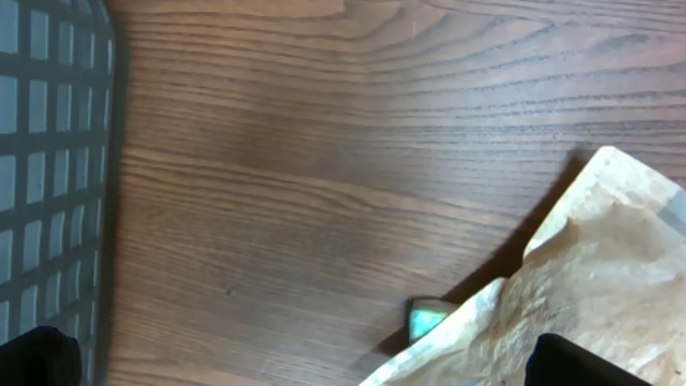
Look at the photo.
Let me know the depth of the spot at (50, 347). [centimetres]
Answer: That's 8.5 cm.
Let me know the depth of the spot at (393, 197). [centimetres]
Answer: That's 33.3 cm.
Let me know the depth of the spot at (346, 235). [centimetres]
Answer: That's 34.0 cm.
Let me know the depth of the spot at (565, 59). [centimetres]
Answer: That's 31.3 cm.
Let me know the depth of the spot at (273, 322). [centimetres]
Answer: That's 35.4 cm.
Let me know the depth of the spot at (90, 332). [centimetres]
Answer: That's 31.9 cm.
